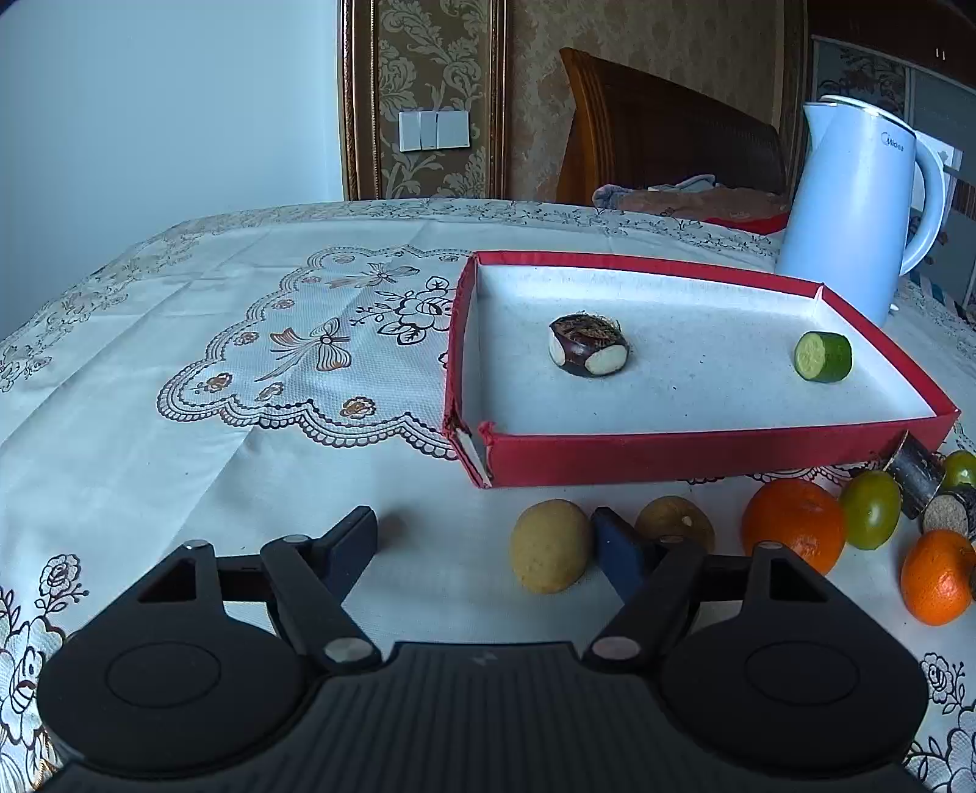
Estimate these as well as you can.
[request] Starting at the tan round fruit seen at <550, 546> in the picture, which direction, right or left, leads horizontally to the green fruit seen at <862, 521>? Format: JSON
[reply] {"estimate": "right"}
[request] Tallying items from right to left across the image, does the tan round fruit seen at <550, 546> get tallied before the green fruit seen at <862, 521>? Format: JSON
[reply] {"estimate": "no"}
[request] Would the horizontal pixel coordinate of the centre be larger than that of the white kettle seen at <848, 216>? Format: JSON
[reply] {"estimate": "no"}
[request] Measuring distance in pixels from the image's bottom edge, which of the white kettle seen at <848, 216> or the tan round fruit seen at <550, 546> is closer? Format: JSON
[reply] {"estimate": "the tan round fruit"}
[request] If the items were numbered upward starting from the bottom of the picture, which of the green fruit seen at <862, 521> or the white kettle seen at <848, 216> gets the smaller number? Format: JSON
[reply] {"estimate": "the green fruit"}
